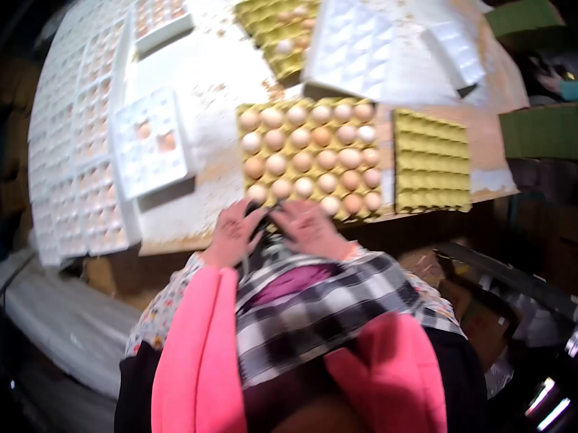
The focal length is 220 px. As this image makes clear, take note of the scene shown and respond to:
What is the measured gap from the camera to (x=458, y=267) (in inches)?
58.05

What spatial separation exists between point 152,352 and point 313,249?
0.956 feet

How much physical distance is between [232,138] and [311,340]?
0.467 metres

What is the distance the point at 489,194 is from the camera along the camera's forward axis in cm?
57.1

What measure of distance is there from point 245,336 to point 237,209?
0.842 ft

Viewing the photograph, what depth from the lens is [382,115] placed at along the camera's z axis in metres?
0.510

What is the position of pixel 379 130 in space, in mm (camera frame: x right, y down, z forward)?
(239, -229, 524)

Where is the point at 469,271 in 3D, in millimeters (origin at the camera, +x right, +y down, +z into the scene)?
(1598, 501, 1441)

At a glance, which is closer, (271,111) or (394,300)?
(394,300)

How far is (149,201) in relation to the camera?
501mm

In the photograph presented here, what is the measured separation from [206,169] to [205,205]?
0.286 feet

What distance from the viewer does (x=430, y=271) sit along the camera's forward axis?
4.739 feet

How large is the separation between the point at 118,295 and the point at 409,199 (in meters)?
1.997

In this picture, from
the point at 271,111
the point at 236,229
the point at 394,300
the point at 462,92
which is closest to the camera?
the point at 394,300

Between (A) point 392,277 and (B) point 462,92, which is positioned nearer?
(A) point 392,277

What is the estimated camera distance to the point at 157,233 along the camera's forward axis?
525 mm

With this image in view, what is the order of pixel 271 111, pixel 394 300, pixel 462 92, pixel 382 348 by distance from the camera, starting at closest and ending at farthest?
pixel 382 348
pixel 394 300
pixel 271 111
pixel 462 92

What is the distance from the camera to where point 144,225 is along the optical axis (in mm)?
520

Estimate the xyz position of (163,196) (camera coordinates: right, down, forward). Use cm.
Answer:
(-32.0, -5.1, 50.2)

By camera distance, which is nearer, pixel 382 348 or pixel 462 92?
pixel 382 348

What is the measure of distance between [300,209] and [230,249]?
14.2cm

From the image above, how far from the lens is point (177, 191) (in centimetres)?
50.5

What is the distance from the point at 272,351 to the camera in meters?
0.156
